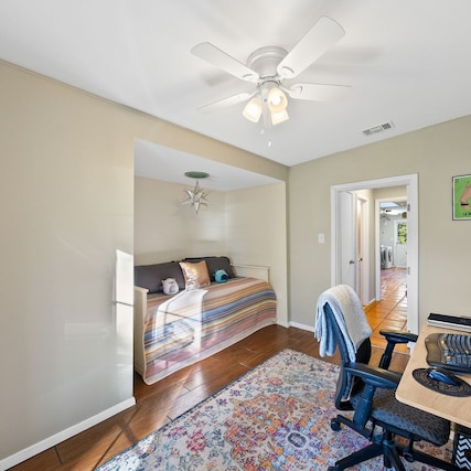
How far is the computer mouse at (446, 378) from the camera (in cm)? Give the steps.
Edge pixels: (428, 373), (460, 383)
True size ≈ 14.0 cm
Size in the image = √((460 - 428)² + (383 - 373)²) = 34 px
Focal length ≈ 260 px
Depth = focal length × true size / size in the image = 260 × 14.0 / 34 = 107.1 cm
